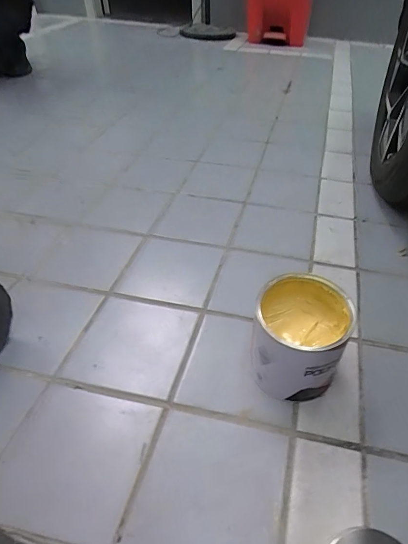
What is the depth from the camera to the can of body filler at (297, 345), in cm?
62.8
